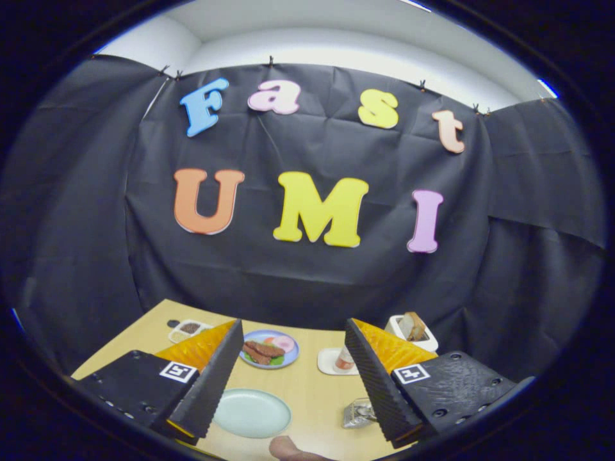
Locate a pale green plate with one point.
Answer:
(251, 413)

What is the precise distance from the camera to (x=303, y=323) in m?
0.83

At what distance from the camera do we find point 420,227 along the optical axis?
789 mm

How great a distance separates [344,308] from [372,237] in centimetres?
36.5

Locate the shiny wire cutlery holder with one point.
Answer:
[358,413]

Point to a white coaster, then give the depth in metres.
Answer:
(327,362), 0.525 metres

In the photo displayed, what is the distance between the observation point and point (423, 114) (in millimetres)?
726

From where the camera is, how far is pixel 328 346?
62.4cm

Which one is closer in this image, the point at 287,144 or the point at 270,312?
the point at 287,144

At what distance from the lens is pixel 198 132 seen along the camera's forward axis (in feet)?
2.41

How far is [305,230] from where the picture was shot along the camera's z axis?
79.5cm

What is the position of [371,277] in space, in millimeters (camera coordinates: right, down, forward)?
(267, 223, 812)

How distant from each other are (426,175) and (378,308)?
71.8cm

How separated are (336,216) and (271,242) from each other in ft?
0.91

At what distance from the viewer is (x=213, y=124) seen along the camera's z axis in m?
0.73

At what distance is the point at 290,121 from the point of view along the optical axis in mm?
749

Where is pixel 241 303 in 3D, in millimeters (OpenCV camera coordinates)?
(-283, 362, 815)

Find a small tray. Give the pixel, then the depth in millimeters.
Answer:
(189,329), 564 millimeters

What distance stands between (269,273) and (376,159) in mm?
692

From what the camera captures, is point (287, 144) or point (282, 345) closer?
point (282, 345)

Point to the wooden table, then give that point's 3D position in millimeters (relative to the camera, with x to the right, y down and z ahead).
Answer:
(305, 384), at (2, 500, 422)
